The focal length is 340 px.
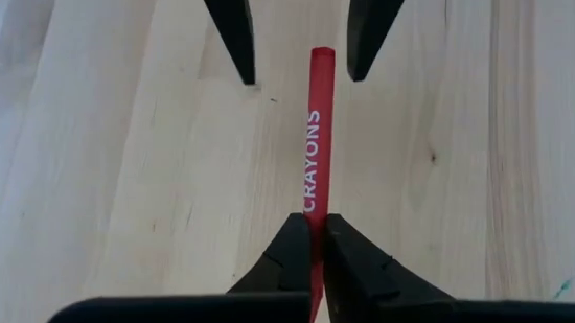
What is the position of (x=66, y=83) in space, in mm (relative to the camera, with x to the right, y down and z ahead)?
(-170, -60, 262)

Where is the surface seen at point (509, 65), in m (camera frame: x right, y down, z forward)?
(0.133, -0.057, 0.202)

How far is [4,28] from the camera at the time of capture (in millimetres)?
288

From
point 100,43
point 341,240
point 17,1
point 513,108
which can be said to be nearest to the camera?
point 341,240

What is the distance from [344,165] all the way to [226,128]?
8.2 cm

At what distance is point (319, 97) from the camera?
0.345 ft

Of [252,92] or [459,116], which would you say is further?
[252,92]

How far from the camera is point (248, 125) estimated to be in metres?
0.224

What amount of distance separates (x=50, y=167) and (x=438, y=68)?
0.277 metres

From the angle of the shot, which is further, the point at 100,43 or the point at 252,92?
the point at 100,43

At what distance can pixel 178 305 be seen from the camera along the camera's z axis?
0.035 m

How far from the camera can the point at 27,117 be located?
26.2 centimetres

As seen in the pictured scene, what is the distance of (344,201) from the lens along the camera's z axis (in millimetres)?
201

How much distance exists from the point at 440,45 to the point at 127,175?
0.732 ft

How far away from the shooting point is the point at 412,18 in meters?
0.220

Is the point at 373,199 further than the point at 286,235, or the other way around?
the point at 373,199

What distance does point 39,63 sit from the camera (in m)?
0.272

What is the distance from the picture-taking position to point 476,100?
20.1 cm

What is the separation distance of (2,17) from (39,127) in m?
0.115

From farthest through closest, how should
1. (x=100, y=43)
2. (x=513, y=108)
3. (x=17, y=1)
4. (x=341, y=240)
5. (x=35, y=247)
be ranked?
(x=17, y=1)
(x=100, y=43)
(x=35, y=247)
(x=513, y=108)
(x=341, y=240)

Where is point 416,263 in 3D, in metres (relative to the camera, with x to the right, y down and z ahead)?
(0.072, 0.057, 0.186)

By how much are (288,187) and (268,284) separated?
0.485 feet

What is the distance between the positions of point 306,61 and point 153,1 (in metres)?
0.134
